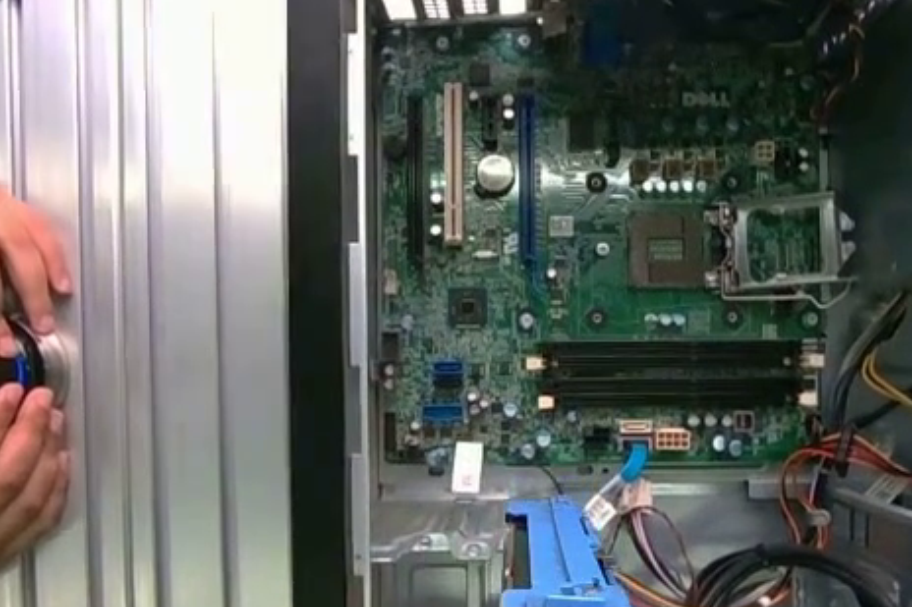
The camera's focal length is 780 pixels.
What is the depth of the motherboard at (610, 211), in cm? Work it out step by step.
Real size ≈ 21.6 cm
Edge pixels: (610, 67), (610, 458)
Apparent size = 458 - 67 = 391 px
Depth = focal length × real size / apparent size = 780 × 21.6 / 391 = 43.1 cm
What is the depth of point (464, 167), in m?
0.43
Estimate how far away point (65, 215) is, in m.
0.45
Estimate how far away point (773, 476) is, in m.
0.44
